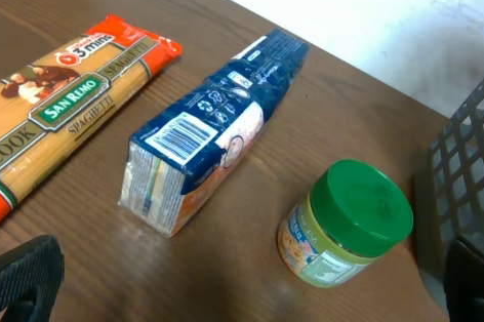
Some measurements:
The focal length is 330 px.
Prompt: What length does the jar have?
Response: Maybe 10.0 centimeters.

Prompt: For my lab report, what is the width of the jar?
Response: Somewhere near 6.2 centimeters.

